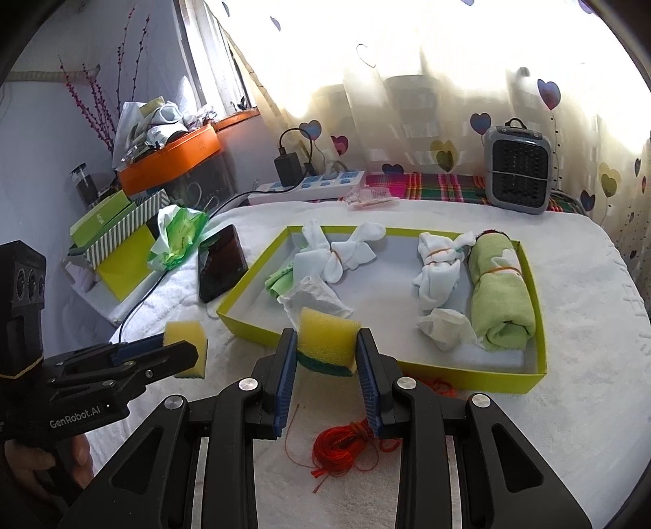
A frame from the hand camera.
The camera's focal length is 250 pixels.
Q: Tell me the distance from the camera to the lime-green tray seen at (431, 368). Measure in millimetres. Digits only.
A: 139
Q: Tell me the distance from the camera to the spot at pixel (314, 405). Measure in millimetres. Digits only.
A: 172
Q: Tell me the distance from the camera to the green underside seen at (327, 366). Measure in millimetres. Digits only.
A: 112
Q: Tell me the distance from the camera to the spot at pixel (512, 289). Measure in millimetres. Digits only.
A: 148
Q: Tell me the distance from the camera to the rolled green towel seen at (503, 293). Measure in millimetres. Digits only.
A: 148
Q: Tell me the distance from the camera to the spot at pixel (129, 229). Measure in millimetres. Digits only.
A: 365
